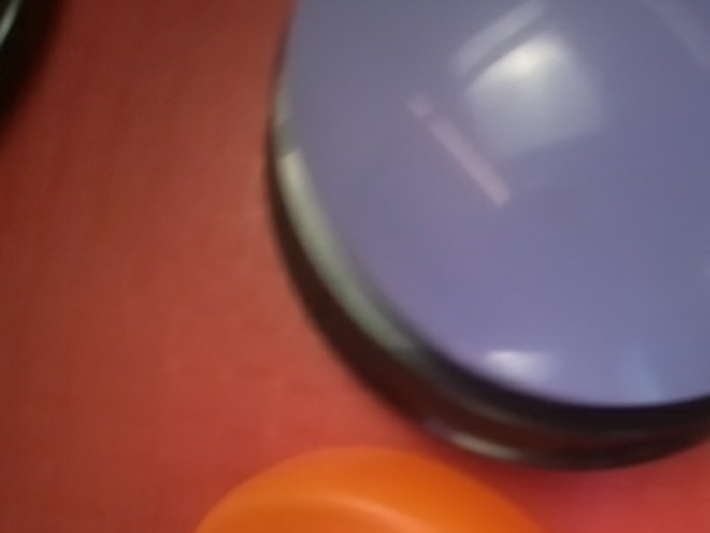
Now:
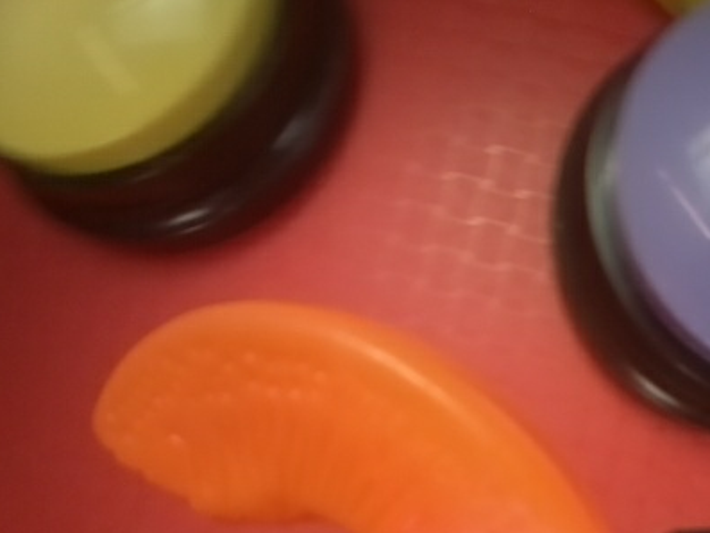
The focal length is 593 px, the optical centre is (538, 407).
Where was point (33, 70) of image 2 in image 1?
out of view
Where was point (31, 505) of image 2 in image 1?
out of view
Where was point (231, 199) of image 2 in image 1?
out of view
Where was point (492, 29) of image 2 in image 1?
out of view
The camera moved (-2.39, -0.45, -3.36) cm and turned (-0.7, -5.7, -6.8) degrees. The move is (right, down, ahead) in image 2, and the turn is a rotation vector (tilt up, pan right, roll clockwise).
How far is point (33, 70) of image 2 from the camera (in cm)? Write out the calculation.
Same point in image 1: out of view, so can't triangulate
Estimated depth ≈ 9.4 cm
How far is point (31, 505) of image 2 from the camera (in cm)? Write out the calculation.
Same point in image 1: out of view, so can't triangulate
Estimated depth ≈ 12.7 cm
